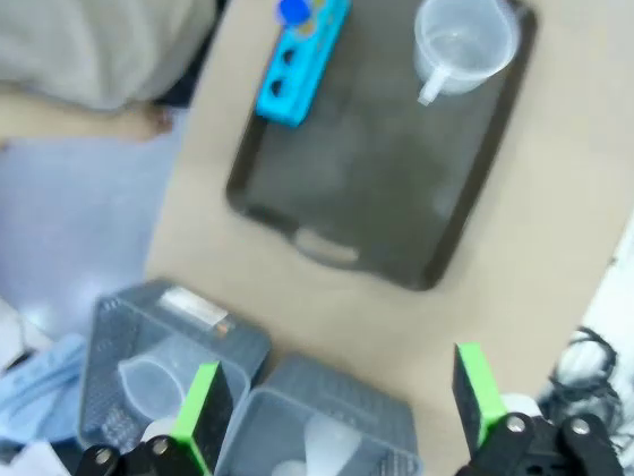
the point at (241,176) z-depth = 51.1 cm
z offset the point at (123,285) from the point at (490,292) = 117.1 cm
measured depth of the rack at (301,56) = 42.6 cm
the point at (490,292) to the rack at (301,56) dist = 36.5 cm
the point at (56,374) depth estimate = 125.3 cm
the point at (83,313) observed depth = 174.7 cm
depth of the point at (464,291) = 49.7 cm
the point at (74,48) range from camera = 40.7 cm
